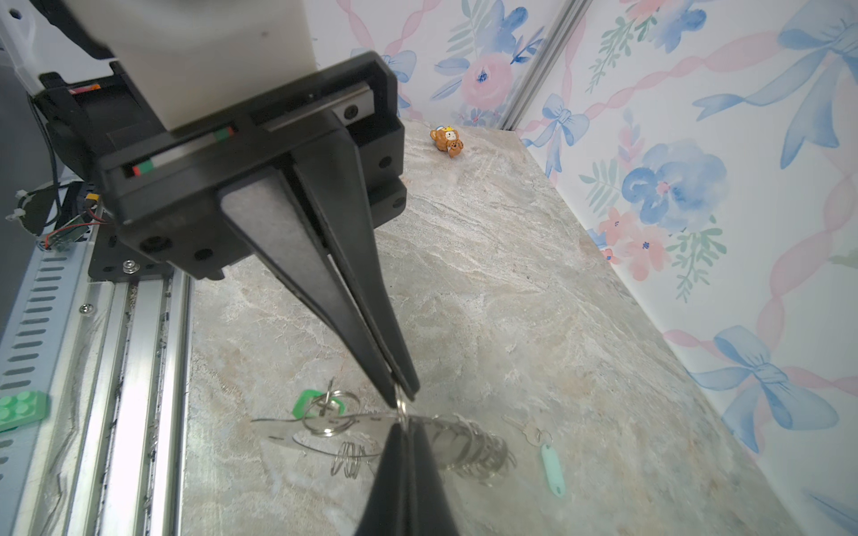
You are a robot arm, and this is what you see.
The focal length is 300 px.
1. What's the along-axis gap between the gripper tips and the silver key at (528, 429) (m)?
0.186 m
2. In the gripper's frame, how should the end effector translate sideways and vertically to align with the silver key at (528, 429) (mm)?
right by 144 mm, then down by 241 mm
